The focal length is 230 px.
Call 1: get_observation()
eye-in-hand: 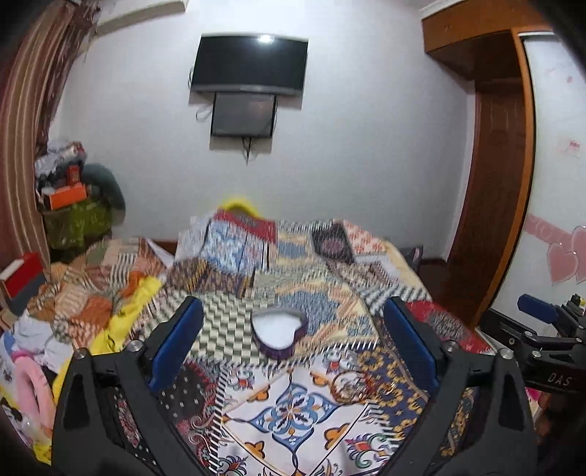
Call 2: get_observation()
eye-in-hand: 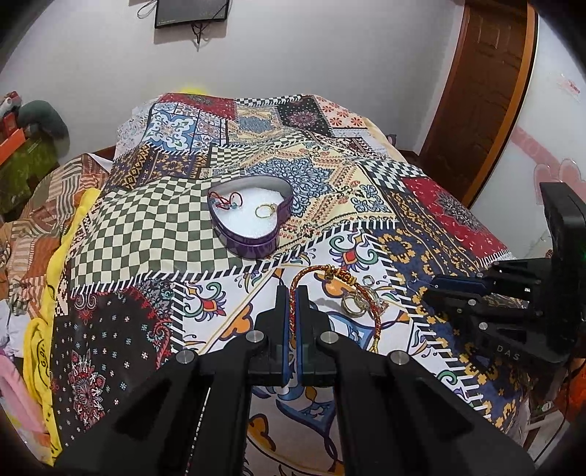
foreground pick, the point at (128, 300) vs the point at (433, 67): point at (128, 300)
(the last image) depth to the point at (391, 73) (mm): 1309
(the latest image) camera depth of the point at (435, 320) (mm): 151
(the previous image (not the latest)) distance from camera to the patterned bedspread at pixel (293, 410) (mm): 210
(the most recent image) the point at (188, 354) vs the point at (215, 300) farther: point at (215, 300)
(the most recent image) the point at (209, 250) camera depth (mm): 235
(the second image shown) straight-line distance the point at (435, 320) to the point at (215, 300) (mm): 195
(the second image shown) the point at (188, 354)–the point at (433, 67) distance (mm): 2370
